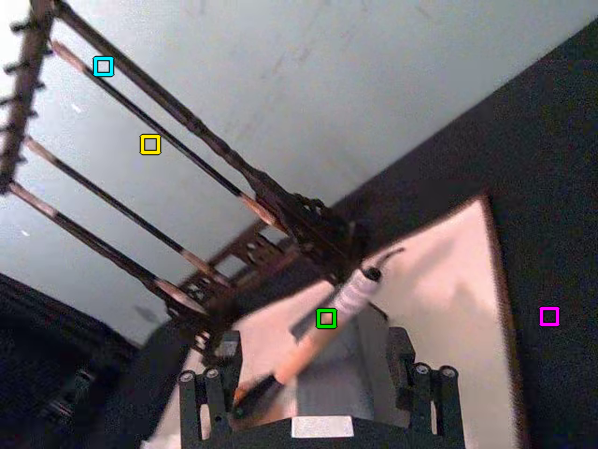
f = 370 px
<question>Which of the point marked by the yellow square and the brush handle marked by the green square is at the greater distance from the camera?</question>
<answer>The point marked by the yellow square.</answer>
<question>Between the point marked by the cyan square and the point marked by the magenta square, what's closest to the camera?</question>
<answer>The point marked by the magenta square.</answer>
